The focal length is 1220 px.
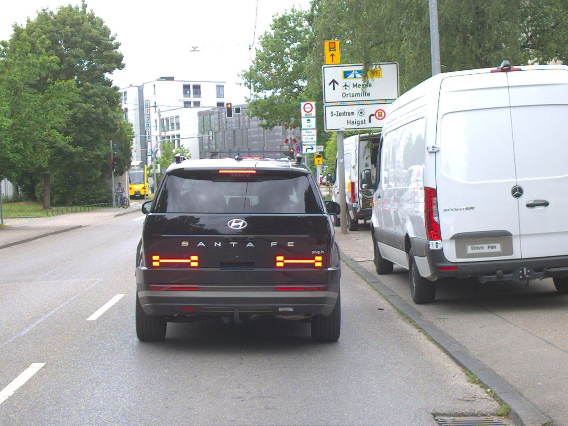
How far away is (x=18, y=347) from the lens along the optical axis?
11002 millimetres

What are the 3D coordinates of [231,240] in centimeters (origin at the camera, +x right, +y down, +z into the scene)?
(-43, 22, 1006)

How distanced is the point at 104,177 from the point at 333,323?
60.7 meters

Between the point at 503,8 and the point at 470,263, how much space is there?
15.3m

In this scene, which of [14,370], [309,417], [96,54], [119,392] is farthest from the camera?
[96,54]

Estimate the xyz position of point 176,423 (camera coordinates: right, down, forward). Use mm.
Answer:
(-692, 1350, 7844)

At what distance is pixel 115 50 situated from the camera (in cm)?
6817

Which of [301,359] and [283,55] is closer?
[301,359]

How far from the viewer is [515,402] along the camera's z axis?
845cm

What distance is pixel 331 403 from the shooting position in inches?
340

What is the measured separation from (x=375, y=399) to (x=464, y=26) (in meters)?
20.6

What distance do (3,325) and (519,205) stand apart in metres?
5.60

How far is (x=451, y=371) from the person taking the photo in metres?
10.1

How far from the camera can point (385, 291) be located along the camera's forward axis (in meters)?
16.7

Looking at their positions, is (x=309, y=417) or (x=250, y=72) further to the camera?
(x=250, y=72)

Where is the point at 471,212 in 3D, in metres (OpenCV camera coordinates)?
(1.98, 0.00, 12.89)

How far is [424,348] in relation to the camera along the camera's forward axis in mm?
11233

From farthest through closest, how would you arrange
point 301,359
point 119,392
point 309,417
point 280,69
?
point 280,69 > point 301,359 > point 119,392 > point 309,417

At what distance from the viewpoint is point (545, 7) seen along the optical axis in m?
28.2

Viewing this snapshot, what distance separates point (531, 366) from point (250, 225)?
8.43 ft

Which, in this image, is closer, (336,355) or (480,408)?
(480,408)

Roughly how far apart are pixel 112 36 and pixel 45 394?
6173cm

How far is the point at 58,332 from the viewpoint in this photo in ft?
40.3
